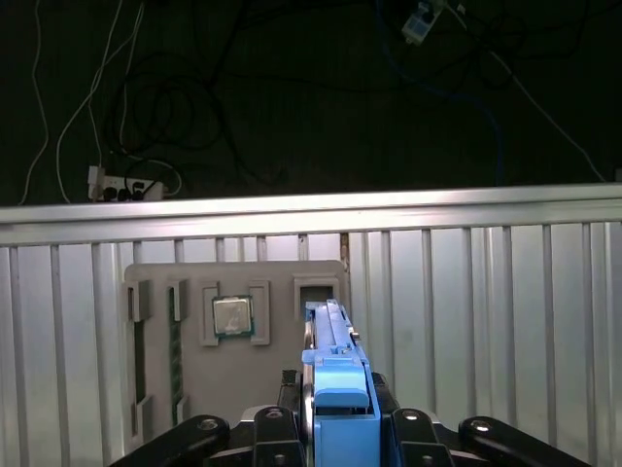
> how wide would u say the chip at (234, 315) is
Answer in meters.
I'd estimate 0.035 m.
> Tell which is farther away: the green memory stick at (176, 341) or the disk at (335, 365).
The green memory stick, I'd say.
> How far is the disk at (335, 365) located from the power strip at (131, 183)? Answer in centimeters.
~117.6 cm
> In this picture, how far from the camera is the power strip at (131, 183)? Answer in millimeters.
Looks like 1149 mm.
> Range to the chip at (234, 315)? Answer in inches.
13.7 in.
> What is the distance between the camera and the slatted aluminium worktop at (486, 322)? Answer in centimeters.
The camera is 37.2 cm from the slatted aluminium worktop at (486, 322).
